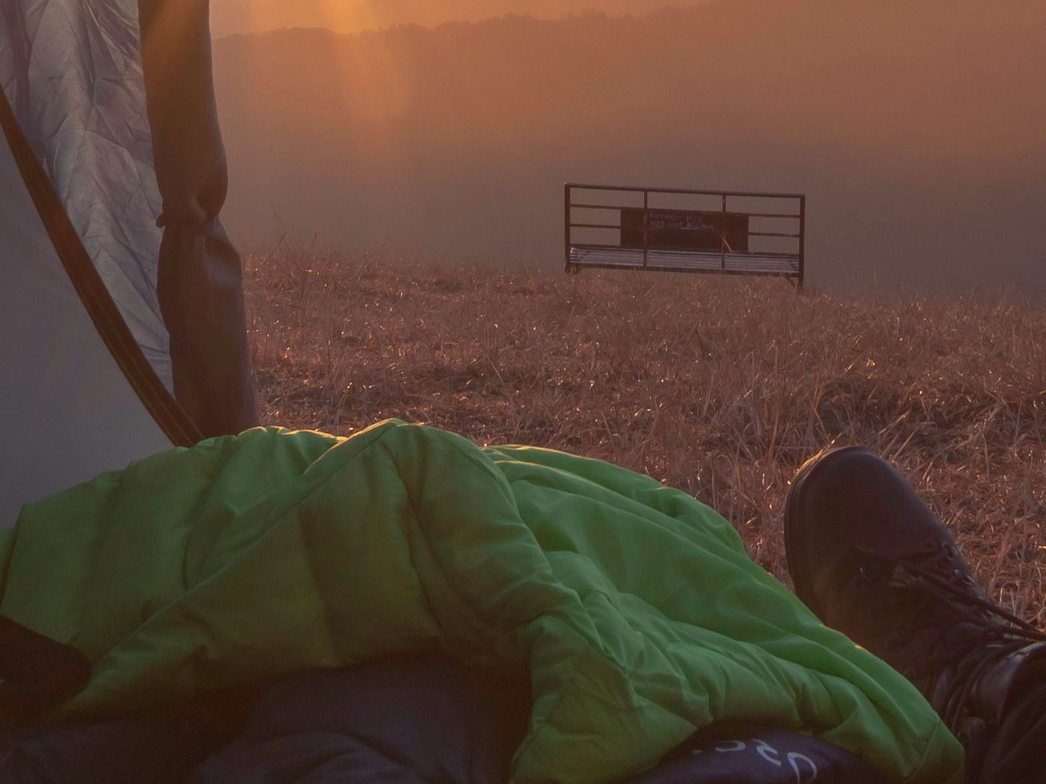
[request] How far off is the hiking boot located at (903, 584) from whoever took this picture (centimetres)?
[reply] Somewhere near 120.0 centimetres.
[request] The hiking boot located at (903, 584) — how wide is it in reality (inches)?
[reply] The hiking boot located at (903, 584): about 4.2 inches.
